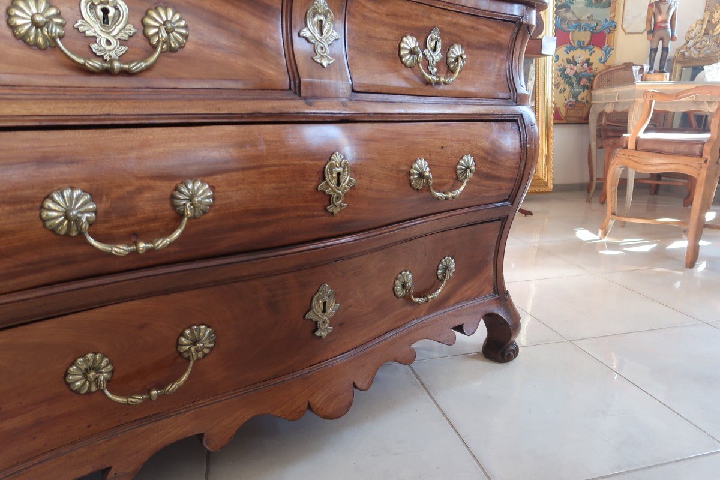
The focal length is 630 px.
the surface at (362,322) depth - 91.5 cm
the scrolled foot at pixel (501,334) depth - 115.5 cm
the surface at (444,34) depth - 90.3 cm
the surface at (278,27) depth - 76.5 cm
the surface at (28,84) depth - 65.8 cm
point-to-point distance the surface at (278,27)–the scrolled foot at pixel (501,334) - 68.5 cm
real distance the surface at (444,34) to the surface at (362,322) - 43.2 cm
